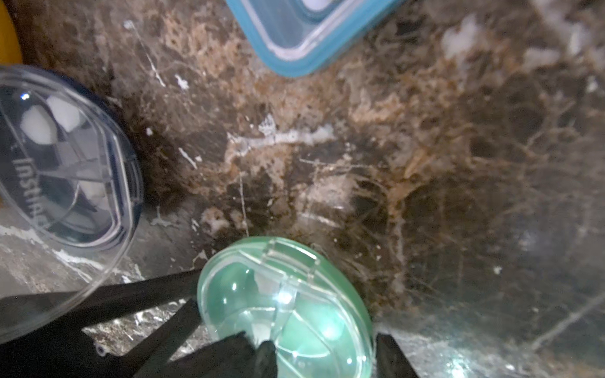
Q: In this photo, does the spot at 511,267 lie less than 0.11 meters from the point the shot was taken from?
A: Yes.
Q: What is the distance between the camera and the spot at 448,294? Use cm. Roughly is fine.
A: 9 centimeters.
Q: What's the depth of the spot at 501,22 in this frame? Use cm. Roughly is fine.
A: 6 centimeters.
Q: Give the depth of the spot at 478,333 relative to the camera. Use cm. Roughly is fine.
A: 9 centimeters.
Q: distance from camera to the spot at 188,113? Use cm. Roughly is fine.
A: 11 centimeters.
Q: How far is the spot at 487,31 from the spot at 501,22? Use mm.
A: 3 millimeters.
